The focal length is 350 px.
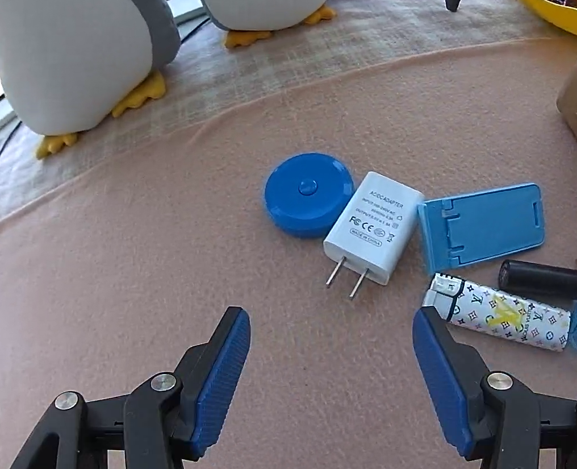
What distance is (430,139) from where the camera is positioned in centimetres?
20.1

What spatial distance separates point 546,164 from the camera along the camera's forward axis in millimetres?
177

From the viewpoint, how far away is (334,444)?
0.469 ft

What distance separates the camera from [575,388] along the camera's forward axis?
123 millimetres

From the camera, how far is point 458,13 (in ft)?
0.847

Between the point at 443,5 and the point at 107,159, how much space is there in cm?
33.9

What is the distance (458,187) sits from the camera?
7.24 inches

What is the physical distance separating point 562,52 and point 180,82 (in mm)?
353

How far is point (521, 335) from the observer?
135 millimetres

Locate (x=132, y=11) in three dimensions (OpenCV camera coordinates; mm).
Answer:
(-130, -172, 216)

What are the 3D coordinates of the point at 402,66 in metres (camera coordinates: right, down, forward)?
(0.084, -0.127, 0.233)

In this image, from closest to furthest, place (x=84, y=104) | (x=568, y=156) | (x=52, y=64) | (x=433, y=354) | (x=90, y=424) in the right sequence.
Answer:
1. (x=90, y=424)
2. (x=433, y=354)
3. (x=568, y=156)
4. (x=52, y=64)
5. (x=84, y=104)

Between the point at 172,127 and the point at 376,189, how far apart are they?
0.167 metres

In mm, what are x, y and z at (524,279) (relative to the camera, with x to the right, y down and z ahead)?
(115, 23, 143)

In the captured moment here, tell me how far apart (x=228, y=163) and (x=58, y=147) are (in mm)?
192

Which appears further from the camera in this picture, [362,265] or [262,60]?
[262,60]

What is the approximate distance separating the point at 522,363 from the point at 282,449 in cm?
12.6

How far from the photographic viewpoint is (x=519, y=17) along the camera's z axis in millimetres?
247

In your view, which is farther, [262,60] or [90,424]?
[262,60]

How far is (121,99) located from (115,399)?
0.270 meters

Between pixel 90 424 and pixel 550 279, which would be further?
pixel 550 279

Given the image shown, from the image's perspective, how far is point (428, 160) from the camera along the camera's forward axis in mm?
195

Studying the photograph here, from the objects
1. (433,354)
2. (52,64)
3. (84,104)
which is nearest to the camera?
(433,354)
